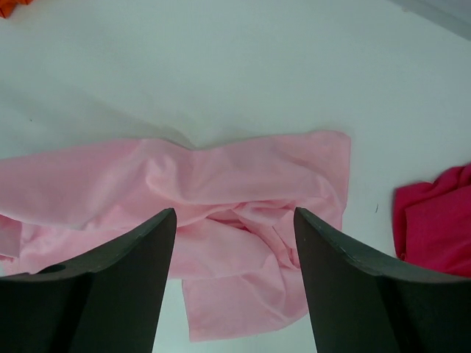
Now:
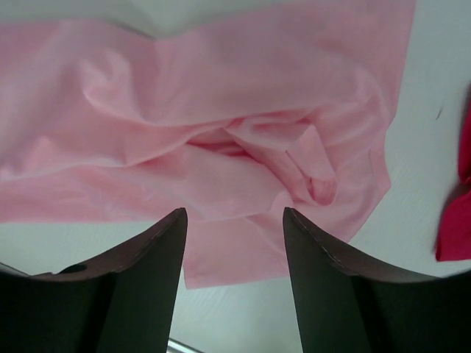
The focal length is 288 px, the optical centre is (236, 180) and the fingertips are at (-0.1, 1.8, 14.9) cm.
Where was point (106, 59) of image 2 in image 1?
[163, 160]
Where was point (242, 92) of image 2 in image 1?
[246, 186]
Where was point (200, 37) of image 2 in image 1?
[221, 152]
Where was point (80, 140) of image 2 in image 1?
[138, 209]
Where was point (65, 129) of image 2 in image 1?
[129, 201]
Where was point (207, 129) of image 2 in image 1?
[221, 209]
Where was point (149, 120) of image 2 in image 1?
[185, 199]
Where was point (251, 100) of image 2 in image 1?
[252, 191]
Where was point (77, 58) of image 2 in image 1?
[147, 158]
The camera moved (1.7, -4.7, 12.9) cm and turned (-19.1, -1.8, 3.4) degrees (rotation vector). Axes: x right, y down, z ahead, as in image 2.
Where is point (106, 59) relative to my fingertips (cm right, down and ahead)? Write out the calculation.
In image 1: (163, 160)
Lens distortion: small
Corrected for the turn = (163, 160) rotated by (19.1, 1.8, -3.4) degrees = (163, 63)
Parallax in x = 163 - 106 = 57 px
Pixels from centre = 163 - 236 = -73 px
Depth = (focal length * move right - pixels from centre * move ahead) / parallax = (288 * 1.7 - (-73) * 12.9) / 57 = (489.6 - (-941.7)) / 57 = 1431.3 / 57 = 25.1 cm
Right of the camera ~ -11.5 cm
Down from the camera ~ -10.7 cm
From the fingertips = (right, down, depth) - fingertips = (-11.5, -10.7, 25.1) - (-0.1, 1.8, 14.9) = (-11.4, -12.5, 10.2) cm
If I closed now, would that point be between the fingertips? no
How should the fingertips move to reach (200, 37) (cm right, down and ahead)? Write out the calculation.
In image 1: (221, 152)
Lens distortion: small
Corrected for the turn = (221, 152) rotated by (19.1, 1.8, -3.4) degrees = (224, 49)
Parallax in x = 224 - 200 = 24 px
Pixels from centre = 224 - 236 = -12 px
Depth = (focal length * move right - pixels from centre * move ahead) / parallax = (288 * 1.7 - (-12) * 12.9) / 24 = (489.6 - (-154.8)) / 24 = 644.4 / 24 = 26.8 cm
Right of the camera = (x - centre x) * depth / focal length = (200 - 236) * 26.8 / 288 = -3.4 cm
Down from the camera = (y - centre y) * depth / focal length = (37 - 180) * 26.8 / 288 = -13.3 cm
From the fingertips = (right, down, depth) - fingertips = (-3.4, -13.3, 26.8) - (-0.1, 1.8, 14.9) = (-3.3, -15.1, 11.9) cm
If I closed now, would that point be between the fingertips? no
